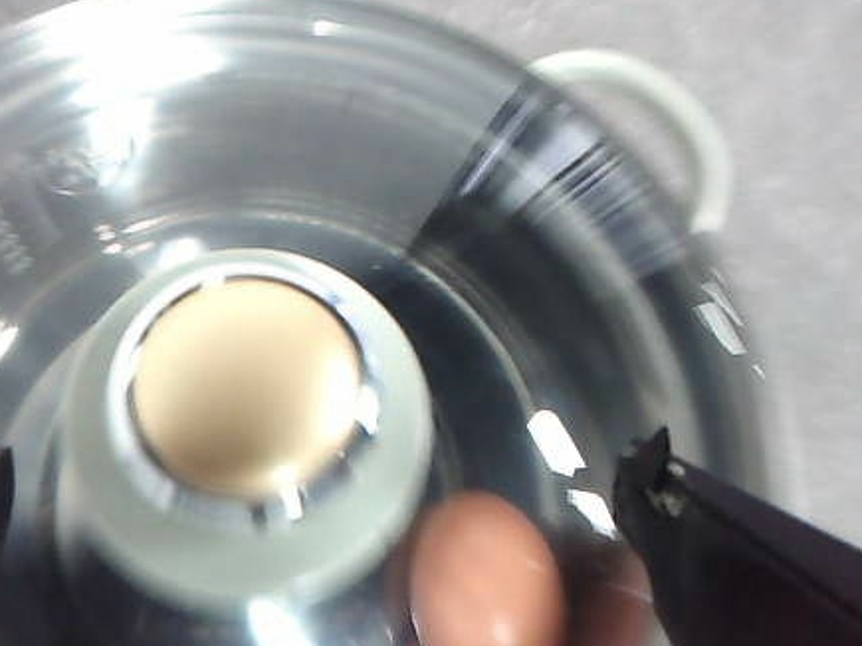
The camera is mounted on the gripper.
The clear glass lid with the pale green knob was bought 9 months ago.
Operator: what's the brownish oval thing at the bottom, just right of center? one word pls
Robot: Egg
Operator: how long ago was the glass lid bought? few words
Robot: 9 months ago
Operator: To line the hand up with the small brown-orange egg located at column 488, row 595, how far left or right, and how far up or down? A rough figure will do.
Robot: 0.05 m right, then 0.09 m down
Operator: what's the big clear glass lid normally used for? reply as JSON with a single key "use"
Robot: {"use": "covering a pot or pan while cooking"}
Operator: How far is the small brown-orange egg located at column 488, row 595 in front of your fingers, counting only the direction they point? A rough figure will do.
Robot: 0.09 m
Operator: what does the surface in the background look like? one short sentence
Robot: It's a plain light grey surface.
